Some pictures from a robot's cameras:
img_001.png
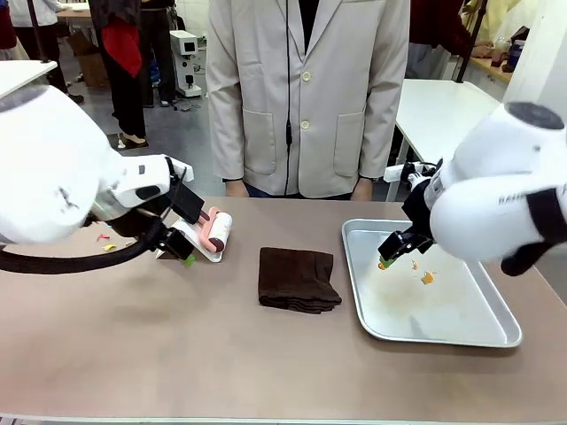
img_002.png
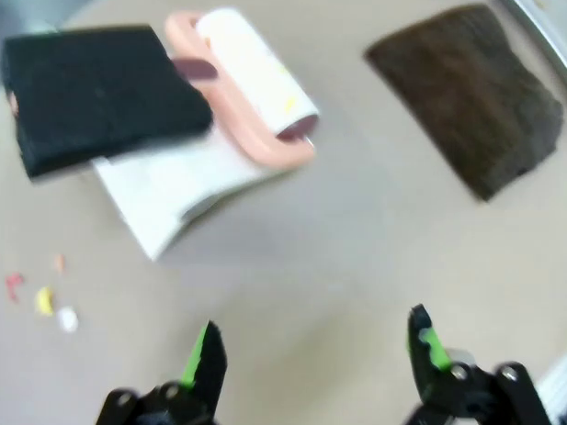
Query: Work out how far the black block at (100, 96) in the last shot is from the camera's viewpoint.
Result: 4.7in
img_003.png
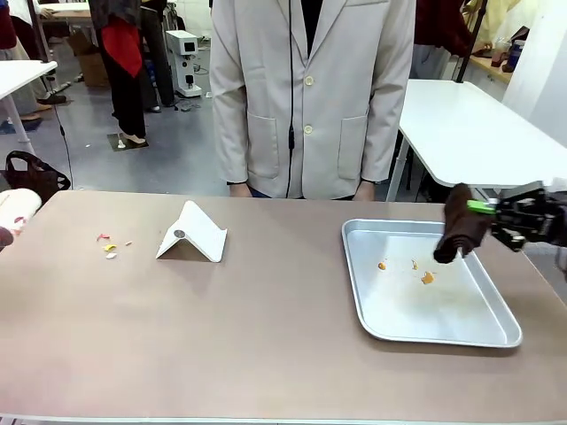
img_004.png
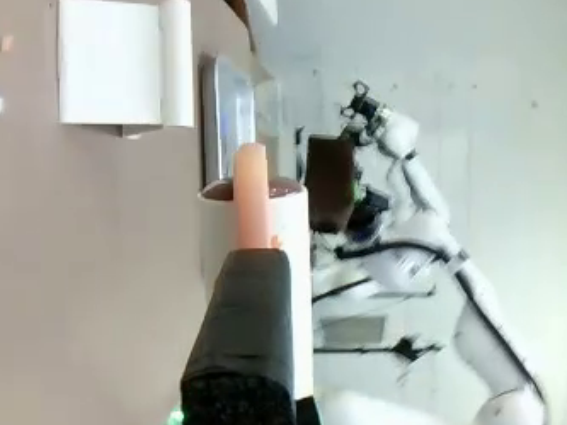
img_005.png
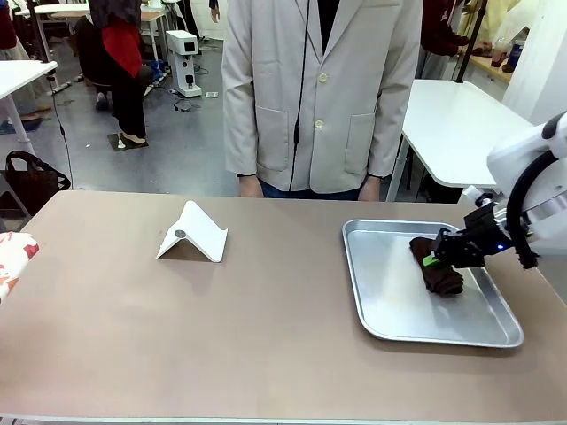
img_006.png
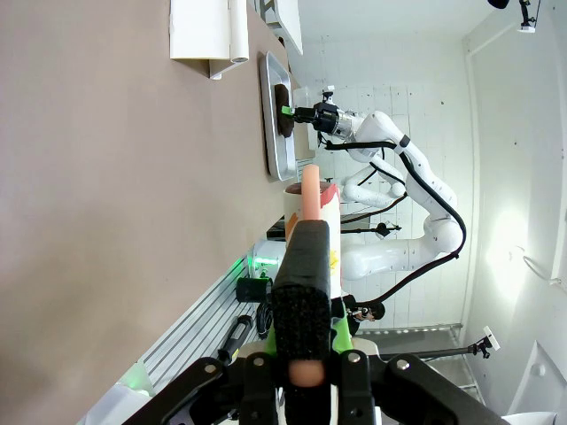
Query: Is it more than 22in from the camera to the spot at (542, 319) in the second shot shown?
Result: Nope
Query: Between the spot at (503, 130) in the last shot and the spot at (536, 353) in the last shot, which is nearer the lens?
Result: The spot at (536, 353) in the last shot
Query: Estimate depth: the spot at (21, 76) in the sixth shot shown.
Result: 6.4in
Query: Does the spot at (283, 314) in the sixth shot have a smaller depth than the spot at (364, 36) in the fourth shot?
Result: Yep
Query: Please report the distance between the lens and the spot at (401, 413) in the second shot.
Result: 9.3in
